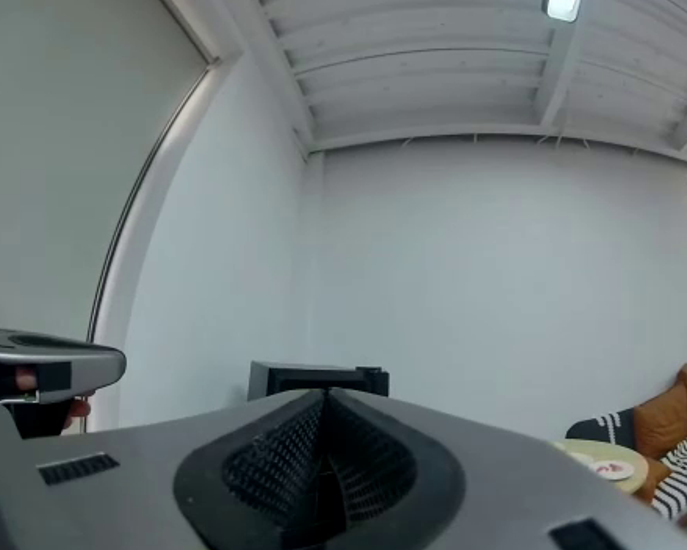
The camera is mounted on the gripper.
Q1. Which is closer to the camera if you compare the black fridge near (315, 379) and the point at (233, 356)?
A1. the black fridge near (315, 379)

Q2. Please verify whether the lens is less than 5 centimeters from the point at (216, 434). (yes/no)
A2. no

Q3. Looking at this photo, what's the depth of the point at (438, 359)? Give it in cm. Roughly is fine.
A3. 141 centimeters

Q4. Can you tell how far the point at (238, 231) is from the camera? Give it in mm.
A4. 1130 millimeters

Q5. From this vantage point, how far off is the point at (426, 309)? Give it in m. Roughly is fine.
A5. 1.52 meters

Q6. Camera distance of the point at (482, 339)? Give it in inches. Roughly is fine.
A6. 54 inches

